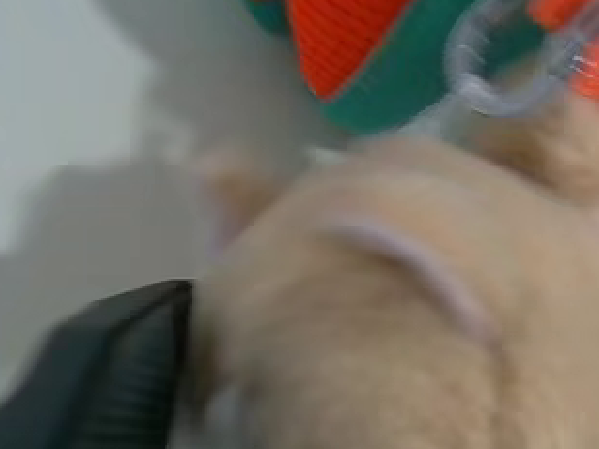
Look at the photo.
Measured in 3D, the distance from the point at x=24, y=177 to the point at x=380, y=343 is 3.8 in.
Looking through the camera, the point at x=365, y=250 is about 3.0 in away.
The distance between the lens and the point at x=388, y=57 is 4.9 in.
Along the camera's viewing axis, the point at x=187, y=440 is 3.6 in out.
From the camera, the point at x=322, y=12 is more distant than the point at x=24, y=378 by 2.1 in.
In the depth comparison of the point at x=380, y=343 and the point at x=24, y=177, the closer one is the point at x=380, y=343.
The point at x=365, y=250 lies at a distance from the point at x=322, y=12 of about 2.5 in.
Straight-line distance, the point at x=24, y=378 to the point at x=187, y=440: 1.0 in.
